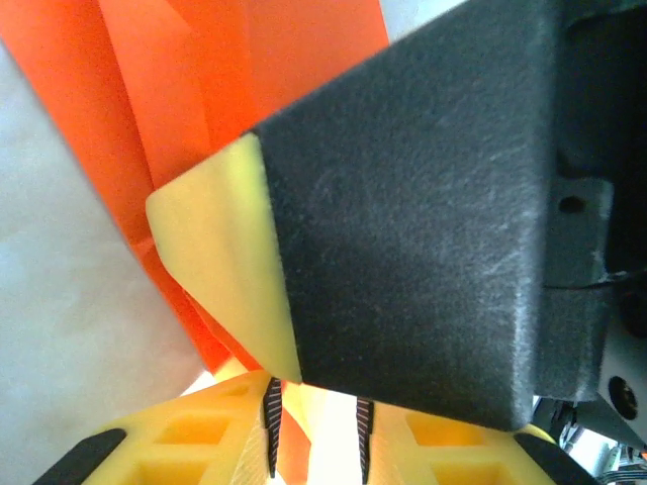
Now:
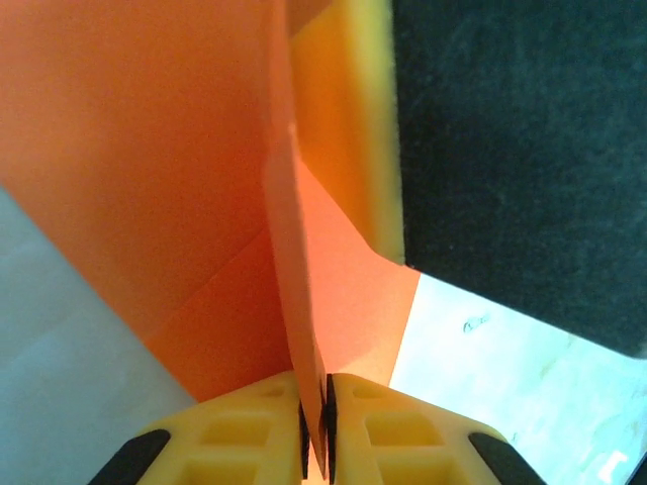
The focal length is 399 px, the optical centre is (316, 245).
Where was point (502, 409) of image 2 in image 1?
hidden
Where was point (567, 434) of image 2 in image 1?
hidden
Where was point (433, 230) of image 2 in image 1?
moved
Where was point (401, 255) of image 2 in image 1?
moved
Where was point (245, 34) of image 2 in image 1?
out of view
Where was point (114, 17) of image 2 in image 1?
out of view
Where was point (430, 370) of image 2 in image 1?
hidden
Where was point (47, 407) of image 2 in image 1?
out of view
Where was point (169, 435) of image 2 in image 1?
on the gripper
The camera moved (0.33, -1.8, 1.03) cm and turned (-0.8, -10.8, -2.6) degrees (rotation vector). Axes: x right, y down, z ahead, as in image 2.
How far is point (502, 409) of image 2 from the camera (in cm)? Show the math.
Same point in image 1: hidden, so can't triangulate
Depth ≈ 15.7 cm
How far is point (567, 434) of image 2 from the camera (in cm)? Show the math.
Same point in image 1: hidden, so can't triangulate
Depth ≈ 19.8 cm
